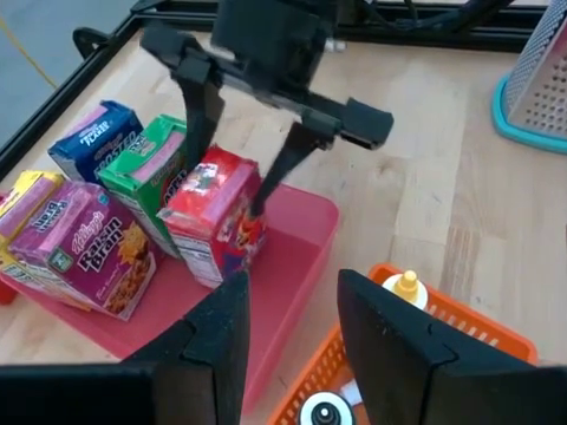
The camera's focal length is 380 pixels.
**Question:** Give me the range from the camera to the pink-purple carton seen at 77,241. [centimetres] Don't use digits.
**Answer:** twenty-seven centimetres

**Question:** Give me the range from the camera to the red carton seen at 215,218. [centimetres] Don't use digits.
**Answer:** twenty-six centimetres

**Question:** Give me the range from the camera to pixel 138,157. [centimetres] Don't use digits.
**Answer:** twenty-nine centimetres

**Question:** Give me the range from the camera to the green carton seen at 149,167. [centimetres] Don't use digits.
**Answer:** twenty-nine centimetres

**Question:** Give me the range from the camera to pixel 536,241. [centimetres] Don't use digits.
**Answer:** thirty-five centimetres

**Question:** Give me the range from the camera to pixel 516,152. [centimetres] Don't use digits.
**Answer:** forty-one centimetres

